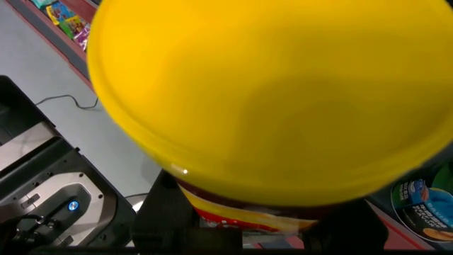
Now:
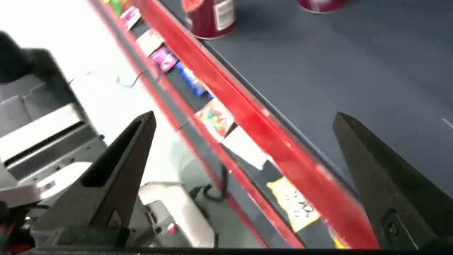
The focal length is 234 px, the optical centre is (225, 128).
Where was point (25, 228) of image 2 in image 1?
[16, 238]
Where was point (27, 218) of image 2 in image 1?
[17, 229]
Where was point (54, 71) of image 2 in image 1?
[18, 95]
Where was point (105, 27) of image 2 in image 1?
[55, 51]
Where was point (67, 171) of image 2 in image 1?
[48, 183]
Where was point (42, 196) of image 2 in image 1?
[26, 210]
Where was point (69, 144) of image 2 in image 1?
[46, 159]
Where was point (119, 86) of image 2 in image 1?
[80, 107]
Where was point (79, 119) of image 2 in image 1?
[53, 135]
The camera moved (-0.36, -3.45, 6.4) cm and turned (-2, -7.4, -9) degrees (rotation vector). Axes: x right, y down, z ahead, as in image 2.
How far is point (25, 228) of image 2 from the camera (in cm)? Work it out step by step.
In image 1: (16, 238)
Lens distortion: small
Without the rotation = (16, 238) rotated by (2, 7.4, 9) degrees = (55, 190)
Shift in y = 190 - 228 = -38 px
Pixels from centre = 190 - 128 = 62 px
Depth = (focal length * move down - pixels from centre * move ahead) / shift = (234 * (-3.45) - 62 * 6.4) / (-38) = (-807.3 - 396.8) / (-38) = -1204.1 / (-38) = 31.7 cm
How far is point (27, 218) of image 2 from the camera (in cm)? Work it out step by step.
In image 1: (17, 229)
Lens distortion: small
Without the rotation = (17, 229) rotated by (2, 7.4, 9) degrees = (57, 182)
Shift in y = 182 - 218 = -36 px
Pixels from centre = 182 - 128 = 54 px
Depth = (focal length * move down - pixels from centre * move ahead) / shift = (234 * (-3.45) - 54 * 6.4) / (-36) = (-807.3 - 345.6) / (-36) = -1152.9 / (-36) = 32.0 cm
